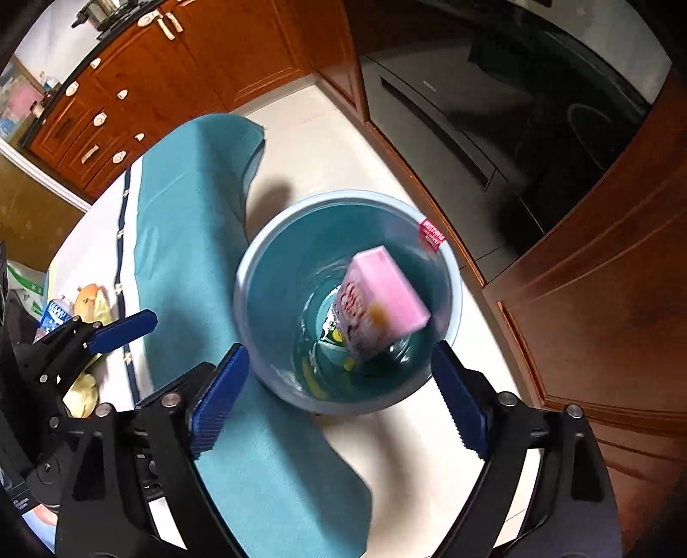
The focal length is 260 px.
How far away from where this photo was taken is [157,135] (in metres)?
0.84

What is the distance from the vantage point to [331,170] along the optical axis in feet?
2.71

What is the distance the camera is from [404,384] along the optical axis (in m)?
0.22

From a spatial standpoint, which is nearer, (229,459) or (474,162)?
(229,459)

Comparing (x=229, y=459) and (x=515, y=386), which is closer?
(x=229, y=459)

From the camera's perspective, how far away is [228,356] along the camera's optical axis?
0.314ft

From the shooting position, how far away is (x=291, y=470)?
0.547 feet

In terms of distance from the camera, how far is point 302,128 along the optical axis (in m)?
0.92

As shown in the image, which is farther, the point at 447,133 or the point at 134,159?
the point at 134,159

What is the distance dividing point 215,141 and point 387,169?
577mm

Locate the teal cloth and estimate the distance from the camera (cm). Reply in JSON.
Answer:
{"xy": [188, 240], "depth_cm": 23.9}

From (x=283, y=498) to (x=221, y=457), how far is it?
0.06 meters

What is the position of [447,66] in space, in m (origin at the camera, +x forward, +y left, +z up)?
(0.265, -0.154, 0.300)

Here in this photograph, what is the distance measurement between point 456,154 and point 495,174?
101mm

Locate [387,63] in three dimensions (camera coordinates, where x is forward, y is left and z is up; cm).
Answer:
(40.0, -9.8, 43.3)

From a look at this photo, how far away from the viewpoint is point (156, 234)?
25.6 cm

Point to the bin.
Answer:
(266, 343)

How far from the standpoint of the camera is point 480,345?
23.07 inches

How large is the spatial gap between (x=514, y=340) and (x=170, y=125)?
1.41 meters
